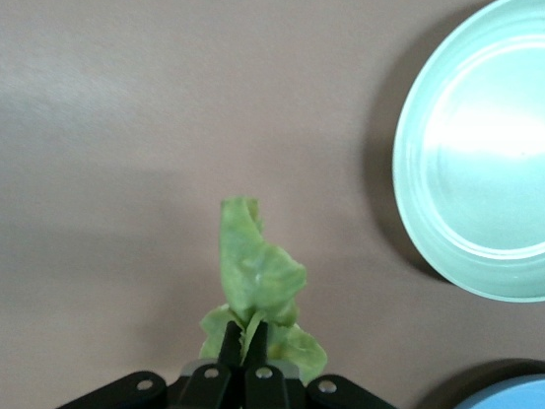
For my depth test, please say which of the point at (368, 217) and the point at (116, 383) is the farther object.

The point at (368, 217).

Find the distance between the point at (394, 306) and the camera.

283 mm.

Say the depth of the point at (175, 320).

277 mm.

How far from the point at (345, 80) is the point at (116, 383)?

215 mm.

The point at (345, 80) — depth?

251 mm.

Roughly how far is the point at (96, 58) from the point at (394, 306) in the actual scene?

267 mm.

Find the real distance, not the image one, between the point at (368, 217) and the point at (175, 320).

158 mm.

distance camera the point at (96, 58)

241 mm.

